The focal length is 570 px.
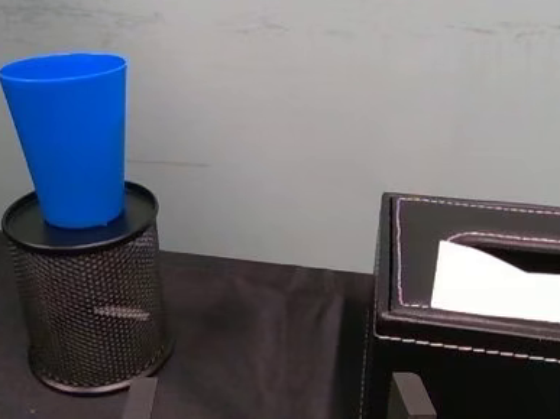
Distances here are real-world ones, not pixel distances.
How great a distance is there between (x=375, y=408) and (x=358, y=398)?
6.6 centimetres

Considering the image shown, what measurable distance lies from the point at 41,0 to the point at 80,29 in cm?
5.9

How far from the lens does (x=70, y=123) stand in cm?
26.0

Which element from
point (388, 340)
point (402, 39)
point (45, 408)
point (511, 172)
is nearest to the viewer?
point (388, 340)

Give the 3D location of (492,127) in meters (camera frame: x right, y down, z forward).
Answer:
(0.247, -0.096, 0.684)

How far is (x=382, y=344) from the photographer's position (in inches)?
9.51

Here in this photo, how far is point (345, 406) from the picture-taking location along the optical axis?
0.315 m

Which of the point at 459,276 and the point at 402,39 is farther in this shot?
the point at 402,39

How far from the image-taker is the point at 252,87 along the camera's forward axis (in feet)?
2.286

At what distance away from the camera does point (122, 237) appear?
0.925 feet

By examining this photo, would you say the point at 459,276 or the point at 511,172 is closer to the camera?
the point at 459,276

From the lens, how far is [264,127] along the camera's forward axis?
718 millimetres

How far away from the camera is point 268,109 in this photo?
0.707 meters

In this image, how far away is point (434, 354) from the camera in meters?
0.238

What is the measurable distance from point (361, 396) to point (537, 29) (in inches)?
19.62

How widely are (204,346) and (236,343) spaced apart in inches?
0.79

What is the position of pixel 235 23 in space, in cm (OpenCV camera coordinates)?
(-5.3, -21.8, 66.5)

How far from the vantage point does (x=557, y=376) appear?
0.232m

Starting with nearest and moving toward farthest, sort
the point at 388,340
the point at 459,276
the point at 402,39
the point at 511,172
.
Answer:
1. the point at 388,340
2. the point at 459,276
3. the point at 402,39
4. the point at 511,172

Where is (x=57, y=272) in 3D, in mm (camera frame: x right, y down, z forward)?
(-111, 32, 277)

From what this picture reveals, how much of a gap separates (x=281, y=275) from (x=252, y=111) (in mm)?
331

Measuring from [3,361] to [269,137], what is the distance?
18.04 inches
